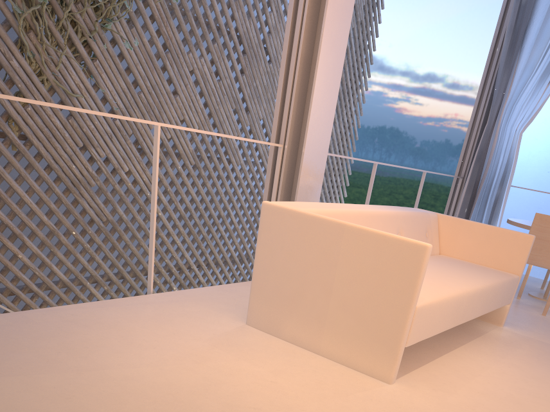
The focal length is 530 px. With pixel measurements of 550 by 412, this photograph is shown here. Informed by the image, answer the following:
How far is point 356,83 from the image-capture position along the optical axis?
19.3 feet

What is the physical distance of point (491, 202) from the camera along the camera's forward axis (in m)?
3.46

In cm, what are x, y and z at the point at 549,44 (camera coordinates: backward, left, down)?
(-337, -151, -83)

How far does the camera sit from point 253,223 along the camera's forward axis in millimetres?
4842

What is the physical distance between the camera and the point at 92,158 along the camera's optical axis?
3353 millimetres

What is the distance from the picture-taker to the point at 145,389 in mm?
1039

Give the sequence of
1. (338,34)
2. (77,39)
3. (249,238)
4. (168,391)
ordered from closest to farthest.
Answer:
(168,391) < (338,34) < (77,39) < (249,238)

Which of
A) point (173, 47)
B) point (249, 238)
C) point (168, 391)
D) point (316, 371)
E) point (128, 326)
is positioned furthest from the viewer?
point (249, 238)

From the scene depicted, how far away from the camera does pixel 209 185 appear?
4162 millimetres

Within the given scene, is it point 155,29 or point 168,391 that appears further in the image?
point 155,29

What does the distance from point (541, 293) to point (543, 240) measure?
0.60m

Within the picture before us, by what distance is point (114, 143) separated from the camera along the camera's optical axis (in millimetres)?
3399

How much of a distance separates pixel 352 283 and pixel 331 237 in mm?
126

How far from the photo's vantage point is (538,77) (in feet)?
11.1

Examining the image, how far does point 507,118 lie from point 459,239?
1.59m

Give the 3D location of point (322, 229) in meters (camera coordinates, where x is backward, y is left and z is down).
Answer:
(-1.40, -0.12, 0.06)

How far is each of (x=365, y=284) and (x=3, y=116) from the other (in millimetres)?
2253

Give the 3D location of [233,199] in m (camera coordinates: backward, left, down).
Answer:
(-4.44, 0.32, -0.04)

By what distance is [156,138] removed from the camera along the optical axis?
1.68m

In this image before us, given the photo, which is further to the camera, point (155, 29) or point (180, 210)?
point (155, 29)

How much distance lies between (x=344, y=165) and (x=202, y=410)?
16.8 feet

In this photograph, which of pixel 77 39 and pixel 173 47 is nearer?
pixel 77 39

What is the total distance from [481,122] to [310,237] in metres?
2.47
